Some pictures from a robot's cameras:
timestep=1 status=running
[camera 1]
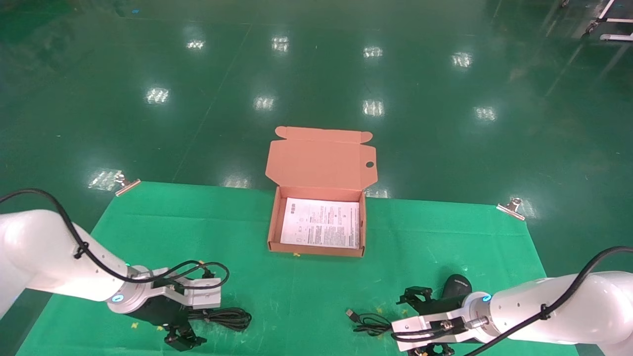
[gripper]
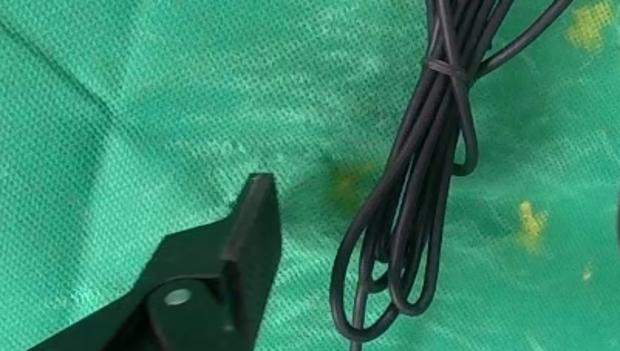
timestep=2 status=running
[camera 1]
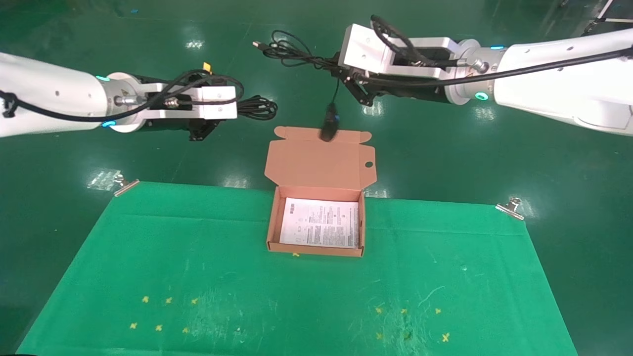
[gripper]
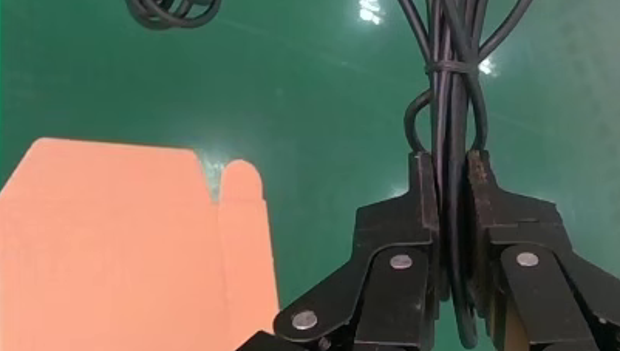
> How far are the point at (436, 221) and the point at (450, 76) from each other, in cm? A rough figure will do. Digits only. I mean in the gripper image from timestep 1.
4
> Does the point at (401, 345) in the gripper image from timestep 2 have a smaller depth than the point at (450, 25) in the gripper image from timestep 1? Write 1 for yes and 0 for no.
1
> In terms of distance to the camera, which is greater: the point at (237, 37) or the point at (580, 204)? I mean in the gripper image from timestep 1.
point at (580, 204)
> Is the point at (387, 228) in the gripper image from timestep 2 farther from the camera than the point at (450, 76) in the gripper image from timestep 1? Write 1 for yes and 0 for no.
0
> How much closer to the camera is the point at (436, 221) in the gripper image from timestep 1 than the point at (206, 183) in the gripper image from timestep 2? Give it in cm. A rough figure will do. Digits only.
45
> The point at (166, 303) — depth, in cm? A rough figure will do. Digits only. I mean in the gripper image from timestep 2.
56
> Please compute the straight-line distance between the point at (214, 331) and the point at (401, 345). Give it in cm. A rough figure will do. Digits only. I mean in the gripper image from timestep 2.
50
